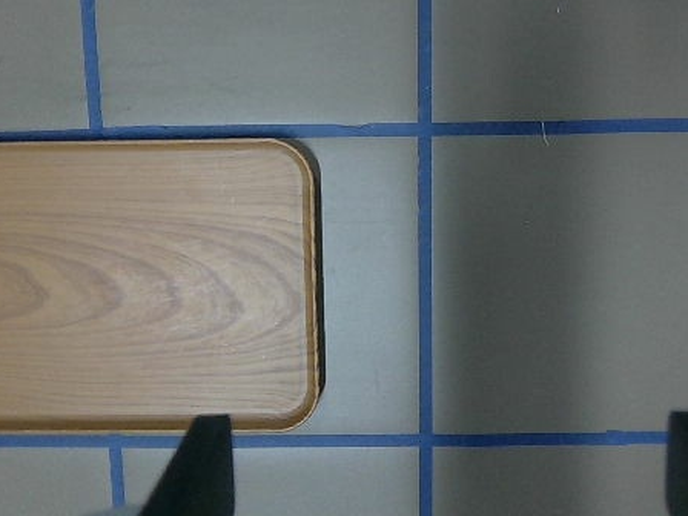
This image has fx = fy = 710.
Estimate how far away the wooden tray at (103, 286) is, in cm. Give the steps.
True span ≈ 22.4 cm
Edge pixels: (107, 141), (110, 428)
Span in the image = sqrt((110 - 107)^2 + (428 - 141)^2) = 287 px
Distance = focal length * true span / span in the image = 710 * 22.4 / 287 = 55.4 cm
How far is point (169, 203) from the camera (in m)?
0.531
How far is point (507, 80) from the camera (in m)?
0.519
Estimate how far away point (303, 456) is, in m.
0.555
